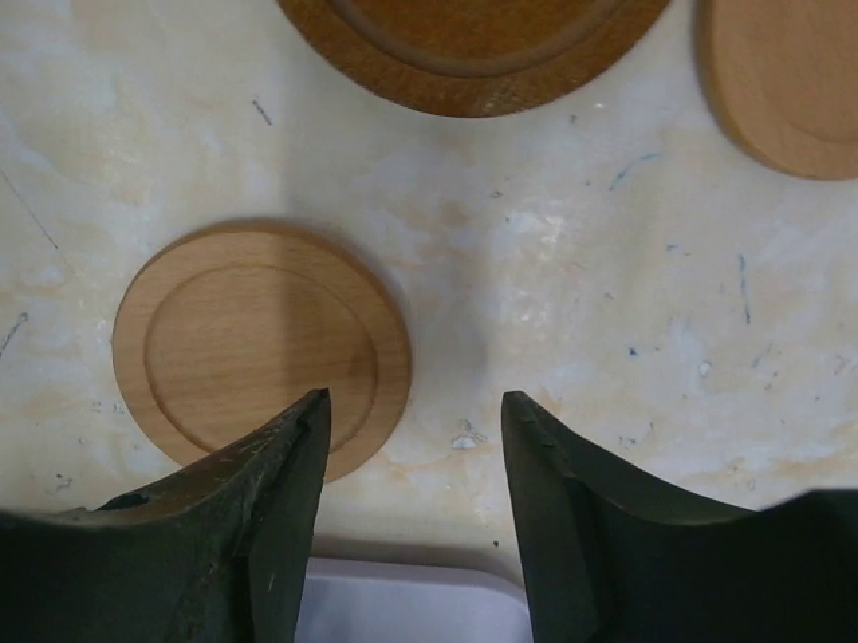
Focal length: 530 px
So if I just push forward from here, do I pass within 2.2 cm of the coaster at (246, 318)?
No.
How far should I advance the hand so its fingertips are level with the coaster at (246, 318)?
0.021 m.
